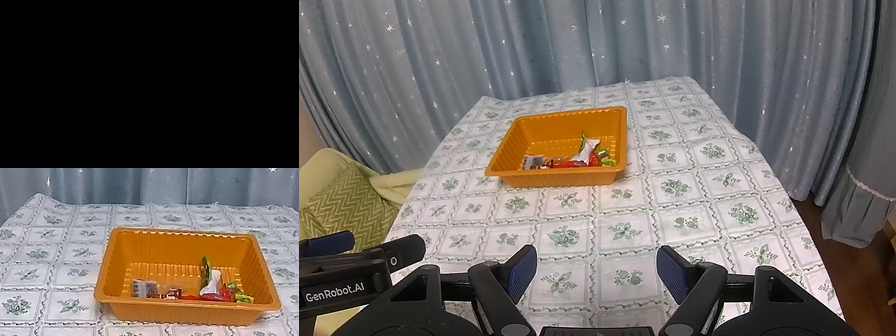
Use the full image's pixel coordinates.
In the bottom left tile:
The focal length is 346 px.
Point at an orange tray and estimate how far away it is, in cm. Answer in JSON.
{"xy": [119, 265], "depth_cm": 60.2}
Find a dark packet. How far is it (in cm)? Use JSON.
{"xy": [144, 287], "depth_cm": 56.9}
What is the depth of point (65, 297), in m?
0.58
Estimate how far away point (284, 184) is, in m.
0.95
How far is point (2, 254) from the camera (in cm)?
68.5
